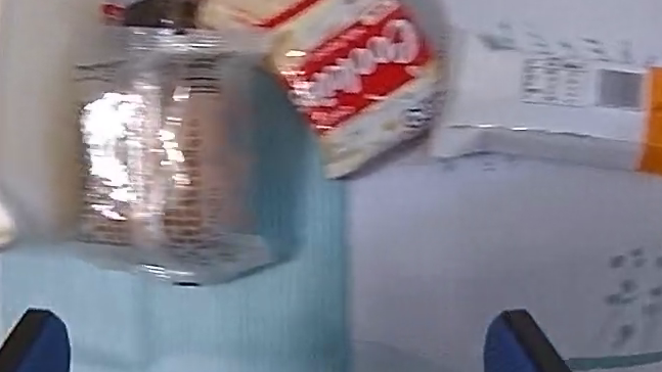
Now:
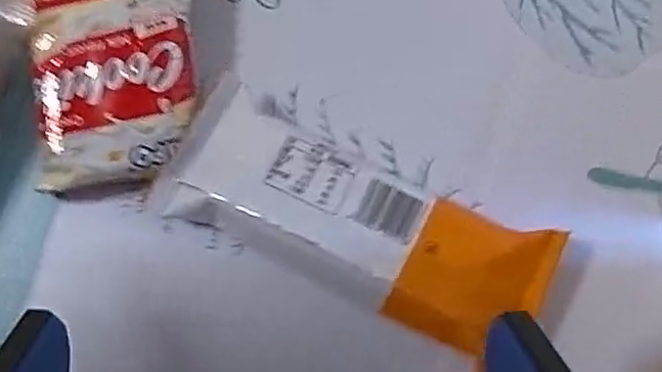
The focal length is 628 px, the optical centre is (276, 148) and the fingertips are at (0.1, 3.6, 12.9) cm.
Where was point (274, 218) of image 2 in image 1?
[543, 126]
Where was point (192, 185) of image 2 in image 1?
[464, 125]
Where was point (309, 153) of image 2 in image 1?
[546, 67]
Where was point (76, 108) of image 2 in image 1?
[341, 100]
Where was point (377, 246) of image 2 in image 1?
[623, 120]
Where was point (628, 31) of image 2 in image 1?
out of view
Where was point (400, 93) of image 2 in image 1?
out of view
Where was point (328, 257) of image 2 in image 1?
[593, 141]
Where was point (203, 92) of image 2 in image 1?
[440, 49]
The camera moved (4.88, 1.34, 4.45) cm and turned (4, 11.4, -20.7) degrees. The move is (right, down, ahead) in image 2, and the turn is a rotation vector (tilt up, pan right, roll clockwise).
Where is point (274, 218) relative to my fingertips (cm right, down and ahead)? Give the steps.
Match in image 1: (543, 126)
Lens distortion: too large to triangulate
Estimated depth ≈ 18.9 cm
Right of the camera = (x − centre x) × depth / focal length = (274 − 276) × 18.9 / 628 = -0.1 cm
Down from the camera = (y − centre y) × depth / focal length = (218 − 148) × 18.9 / 628 = 2.1 cm
Offset = (right, down, depth) − fingertips = (-0.1, 2.1, 18.9) − (0.1, 3.6, 12.9) = (-0.2, -1.5, 6.0) cm
Between the fingers? no
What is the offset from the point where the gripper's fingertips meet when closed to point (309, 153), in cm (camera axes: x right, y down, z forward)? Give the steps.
Match in image 1: (546, 67)
Lens distortion: too large to triangulate
Estimated depth ≈ 19.4 cm
Right of the camera = (x − centre x) × depth / focal length = (309 − 276) × 19.4 / 628 = 1.0 cm
Down from the camera = (y − centre y) × depth / focal length = (153 − 148) × 19.4 / 628 = 0.2 cm
Offset = (right, down, depth) − fingertips = (1.0, 0.2, 19.4) − (0.1, 3.6, 12.9) = (0.9, -3.4, 6.5) cm
Between the fingers? no
